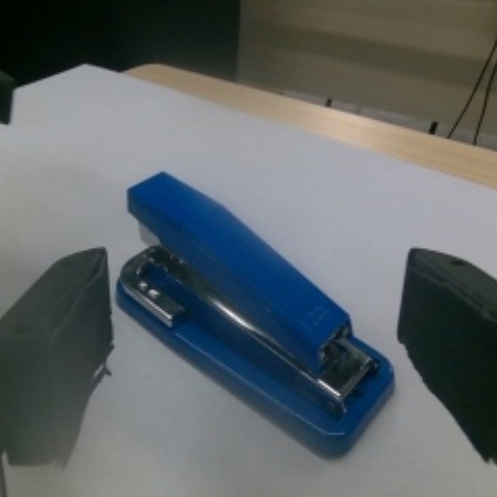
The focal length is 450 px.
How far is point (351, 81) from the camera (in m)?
1.382
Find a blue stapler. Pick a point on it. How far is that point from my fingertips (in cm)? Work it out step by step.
Where the fingertips would meet: at (250, 274), depth: about 11.2 cm
Blue stapler: at (214, 293), depth: about 19.8 cm
Forward = object depth - fingertip depth = 19.8 - 11.2 = 8.6 cm
Right of the fingertips: about -0.9 cm
Down from the fingertips: about 1.3 cm
Straight-line distance = sqrt(forward^2 + right^2 + down^2) = sqrt(8.6^2 + (-0.9)^2 + 1.3^2) = 8.7 cm
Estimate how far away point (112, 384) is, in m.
0.193
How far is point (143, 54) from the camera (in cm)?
100.3
